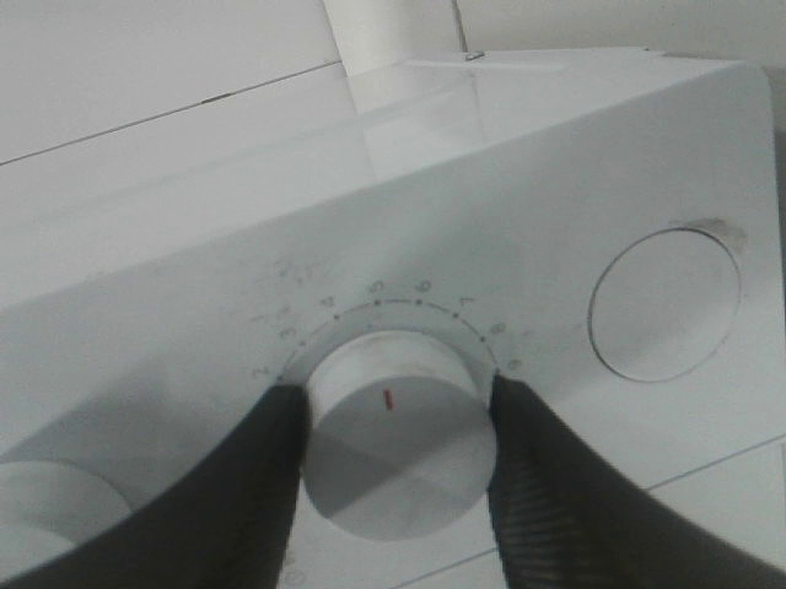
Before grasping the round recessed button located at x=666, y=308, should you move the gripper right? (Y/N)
Y.
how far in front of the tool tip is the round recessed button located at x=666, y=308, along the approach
1.8 cm or so.
